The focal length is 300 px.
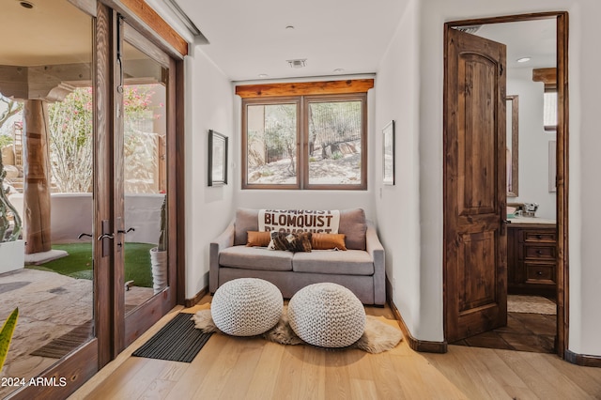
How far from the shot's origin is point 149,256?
2.68 meters

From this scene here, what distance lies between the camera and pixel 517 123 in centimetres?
375

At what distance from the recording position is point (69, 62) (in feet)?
6.07

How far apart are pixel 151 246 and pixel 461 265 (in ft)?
8.66

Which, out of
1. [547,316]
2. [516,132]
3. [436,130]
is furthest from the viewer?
[516,132]

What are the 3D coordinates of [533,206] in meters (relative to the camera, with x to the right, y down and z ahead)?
(2.81, 0.07, 3.64)

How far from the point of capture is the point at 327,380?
1.95 meters

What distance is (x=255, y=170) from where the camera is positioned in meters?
4.51

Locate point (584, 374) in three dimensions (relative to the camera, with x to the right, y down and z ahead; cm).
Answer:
(188, 115, 200)

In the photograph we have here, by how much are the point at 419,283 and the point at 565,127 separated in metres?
1.53

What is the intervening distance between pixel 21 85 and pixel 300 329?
229 centimetres

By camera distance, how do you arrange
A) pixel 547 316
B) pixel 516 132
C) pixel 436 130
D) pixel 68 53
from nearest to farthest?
pixel 68 53 → pixel 436 130 → pixel 547 316 → pixel 516 132

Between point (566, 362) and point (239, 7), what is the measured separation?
11.9ft

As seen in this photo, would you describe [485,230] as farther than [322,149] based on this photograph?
No

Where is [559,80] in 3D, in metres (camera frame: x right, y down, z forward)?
(1.89, -0.88, 2.21)

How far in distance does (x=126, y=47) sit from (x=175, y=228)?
163 cm

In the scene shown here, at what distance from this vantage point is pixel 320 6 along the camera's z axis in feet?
8.02

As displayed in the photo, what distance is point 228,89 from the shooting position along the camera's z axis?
4.19m

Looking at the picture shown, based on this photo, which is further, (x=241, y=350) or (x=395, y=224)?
(x=395, y=224)

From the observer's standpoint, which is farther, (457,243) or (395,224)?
(395,224)

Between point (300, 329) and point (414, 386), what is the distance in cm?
86

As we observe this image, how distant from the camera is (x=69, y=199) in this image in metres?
1.88

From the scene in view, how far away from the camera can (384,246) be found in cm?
355
